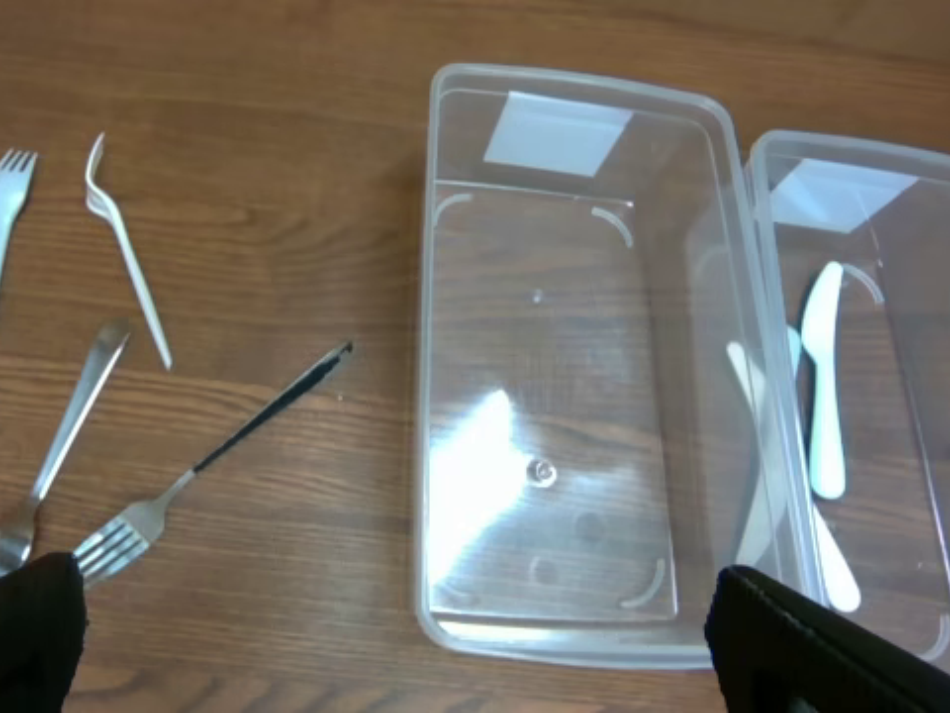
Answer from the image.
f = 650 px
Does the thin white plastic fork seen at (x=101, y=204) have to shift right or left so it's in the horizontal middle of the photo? right
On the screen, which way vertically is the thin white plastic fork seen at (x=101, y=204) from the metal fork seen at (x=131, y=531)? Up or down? up
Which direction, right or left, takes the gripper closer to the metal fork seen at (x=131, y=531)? left
